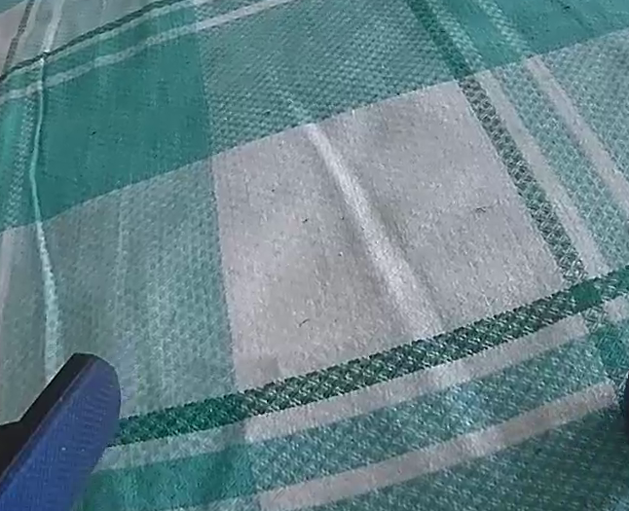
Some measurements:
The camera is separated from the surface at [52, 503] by 8.7 centimetres.
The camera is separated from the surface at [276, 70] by 18.9 centimetres.
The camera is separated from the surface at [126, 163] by 18.2 centimetres.
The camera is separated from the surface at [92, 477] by 12.6 centimetres.
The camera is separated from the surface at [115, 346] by 14.4 centimetres.
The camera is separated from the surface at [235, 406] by 12.8 centimetres.
